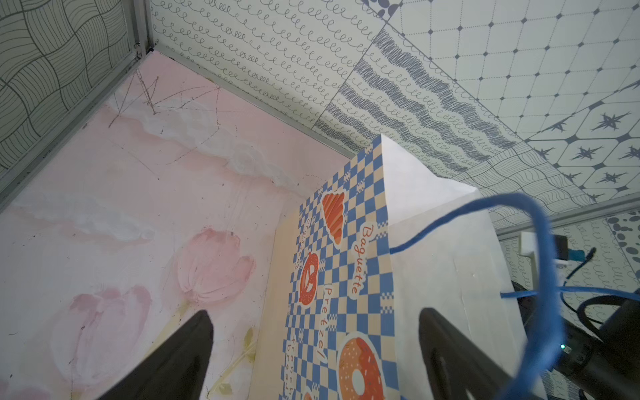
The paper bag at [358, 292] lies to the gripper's right.
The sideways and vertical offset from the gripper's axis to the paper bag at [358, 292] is 0.03 metres to the right and 0.05 metres down.
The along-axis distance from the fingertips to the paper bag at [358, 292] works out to 0.06 metres.
